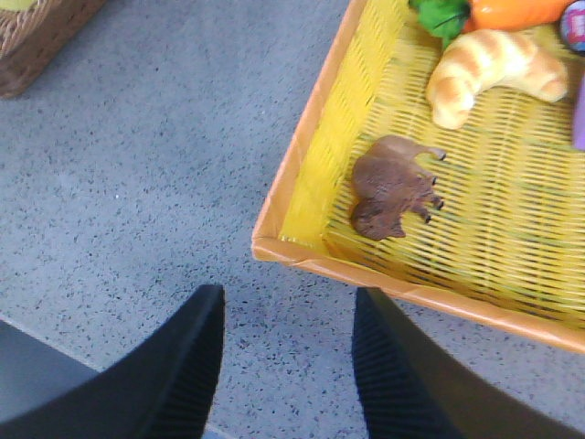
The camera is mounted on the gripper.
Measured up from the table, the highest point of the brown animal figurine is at 45 mm.
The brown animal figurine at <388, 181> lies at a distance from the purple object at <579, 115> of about 172 mm.
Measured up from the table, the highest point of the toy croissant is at 43 mm.
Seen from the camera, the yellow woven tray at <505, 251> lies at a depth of 304 mm.
